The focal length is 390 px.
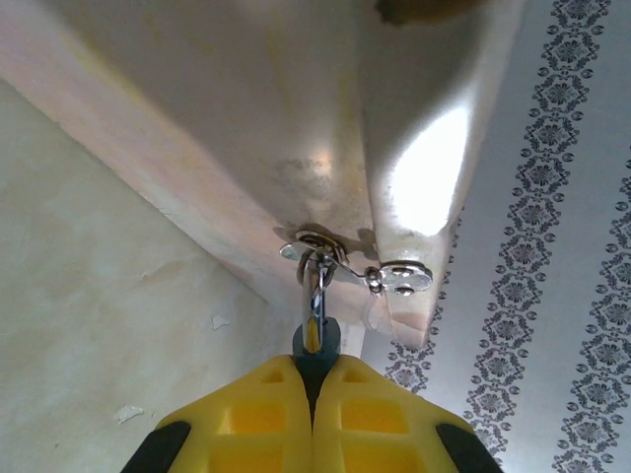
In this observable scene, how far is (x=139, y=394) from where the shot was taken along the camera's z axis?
12.8 centimetres

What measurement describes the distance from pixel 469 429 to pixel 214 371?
0.134m

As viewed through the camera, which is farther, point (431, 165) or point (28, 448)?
point (28, 448)

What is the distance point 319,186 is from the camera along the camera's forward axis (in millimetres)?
69

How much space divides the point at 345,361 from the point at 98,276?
69 mm

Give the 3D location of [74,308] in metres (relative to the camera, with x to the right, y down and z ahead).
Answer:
(-0.060, 0.018, 0.098)

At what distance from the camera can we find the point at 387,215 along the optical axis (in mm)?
69

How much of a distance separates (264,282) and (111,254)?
7.1 centimetres

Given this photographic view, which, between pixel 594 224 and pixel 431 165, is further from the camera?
pixel 594 224

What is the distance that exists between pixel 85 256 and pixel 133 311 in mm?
27

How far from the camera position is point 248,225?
0.102m

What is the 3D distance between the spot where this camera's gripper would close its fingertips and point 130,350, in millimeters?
63

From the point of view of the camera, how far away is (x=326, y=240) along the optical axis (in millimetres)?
89

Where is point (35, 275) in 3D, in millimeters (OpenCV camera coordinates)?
(-62, 8, 87)

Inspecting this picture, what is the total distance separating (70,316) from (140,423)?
0.181ft

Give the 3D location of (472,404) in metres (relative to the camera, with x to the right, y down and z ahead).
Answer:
(0.259, 0.261, 0.609)

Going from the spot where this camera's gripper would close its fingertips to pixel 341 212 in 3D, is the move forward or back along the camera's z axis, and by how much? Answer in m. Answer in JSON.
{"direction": "back", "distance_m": 0.019}

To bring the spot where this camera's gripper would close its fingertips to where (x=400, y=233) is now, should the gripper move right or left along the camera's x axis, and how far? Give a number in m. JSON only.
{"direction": "right", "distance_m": 0.017}

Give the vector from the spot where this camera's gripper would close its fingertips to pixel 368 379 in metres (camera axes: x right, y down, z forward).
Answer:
(0.011, -0.005, -0.014)

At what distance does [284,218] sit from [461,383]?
628 millimetres

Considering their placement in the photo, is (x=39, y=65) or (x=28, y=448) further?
(x=28, y=448)

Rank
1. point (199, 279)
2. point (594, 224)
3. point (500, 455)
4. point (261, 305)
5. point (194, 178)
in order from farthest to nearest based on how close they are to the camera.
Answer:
point (500, 455), point (594, 224), point (261, 305), point (199, 279), point (194, 178)

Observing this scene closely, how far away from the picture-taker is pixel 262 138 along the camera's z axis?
6.1 cm

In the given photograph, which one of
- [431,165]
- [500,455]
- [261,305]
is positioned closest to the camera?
[431,165]

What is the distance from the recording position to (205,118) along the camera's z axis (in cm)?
6.2

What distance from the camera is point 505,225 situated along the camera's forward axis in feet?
1.931

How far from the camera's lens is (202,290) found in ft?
0.500
